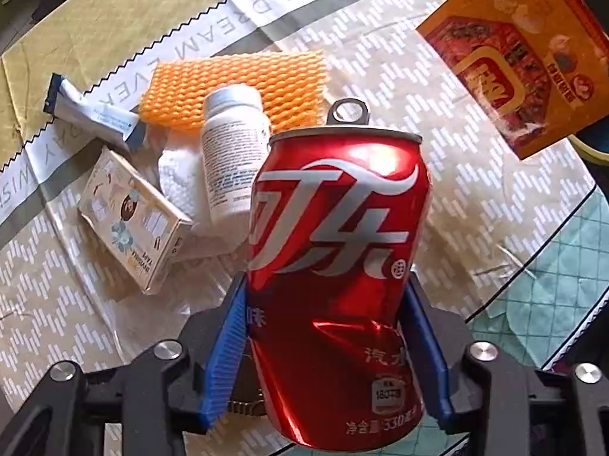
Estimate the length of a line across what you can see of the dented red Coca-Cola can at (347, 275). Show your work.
Actual size: about 4.8 cm
Endpoints: (246, 272), (407, 278)
Apparent size = sqrt((407 - 246)^2 + (278 - 272)^2) = 161 px
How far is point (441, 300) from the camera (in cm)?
25.3
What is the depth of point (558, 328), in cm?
24.8
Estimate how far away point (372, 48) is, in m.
0.296
